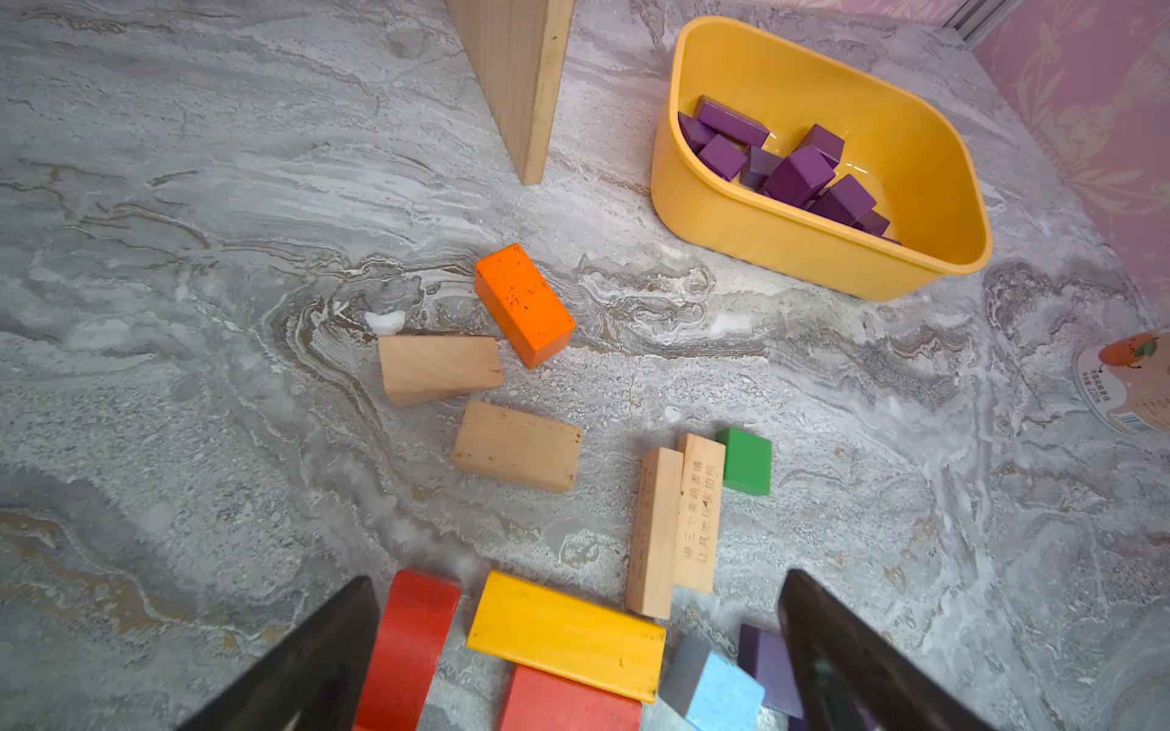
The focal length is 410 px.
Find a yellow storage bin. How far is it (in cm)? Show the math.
Position in the image: (908, 156)
Edge pixels: (791, 275), (859, 71)
Span in pixels = √((859 - 791)² + (275 - 71)²) = 215 px
Actual span ≈ 16.9 cm
Depth = focal length · actual span / span in pixels = 410 · 16.9 / 215 = 32.2 cm
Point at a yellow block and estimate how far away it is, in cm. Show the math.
Position in the image: (538, 628)
Edge pixels: (478, 608), (660, 668)
Span in pixels = √((660 - 478)² + (668 - 608)²) = 192 px
Actual span ≈ 8.9 cm
Depth = focal length · actual span / span in pixels = 410 · 8.9 / 192 = 19.0 cm
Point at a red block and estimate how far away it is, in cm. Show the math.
Position in the image: (550, 702)
Edge pixels: (506, 698), (627, 698)
Span in pixels = 627 - 506 = 121 px
Actual span ≈ 5.4 cm
Depth = focal length · actual span / span in pixels = 410 · 5.4 / 121 = 18.3 cm
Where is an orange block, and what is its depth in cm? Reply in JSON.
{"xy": [530, 313], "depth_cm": 22.6}
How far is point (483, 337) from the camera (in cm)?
24.1
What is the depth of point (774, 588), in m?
0.234
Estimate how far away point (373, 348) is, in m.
0.229
